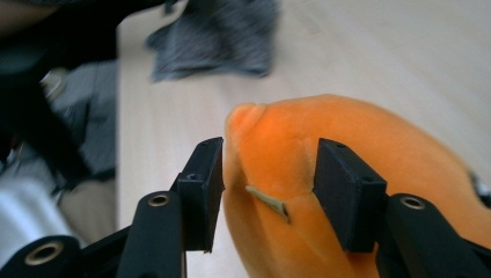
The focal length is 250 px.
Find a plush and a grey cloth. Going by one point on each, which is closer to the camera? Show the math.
Plush: pixel (293, 225), depth ≈ 11.1 cm
Grey cloth: pixel (219, 42), depth ≈ 28.8 cm
Compare the depths: 11.1 < 28.8
Closer to the camera: plush
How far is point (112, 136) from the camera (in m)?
1.19
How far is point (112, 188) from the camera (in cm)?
32.5
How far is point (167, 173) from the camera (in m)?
0.23
